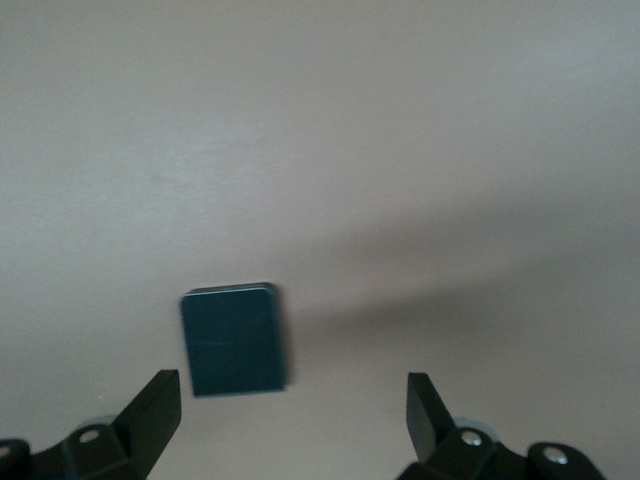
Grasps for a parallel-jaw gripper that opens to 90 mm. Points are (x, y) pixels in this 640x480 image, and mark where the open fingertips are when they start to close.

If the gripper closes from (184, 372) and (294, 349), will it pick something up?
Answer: Yes

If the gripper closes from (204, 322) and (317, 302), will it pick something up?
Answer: No

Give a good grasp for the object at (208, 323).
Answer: [[179, 344], [293, 333]]

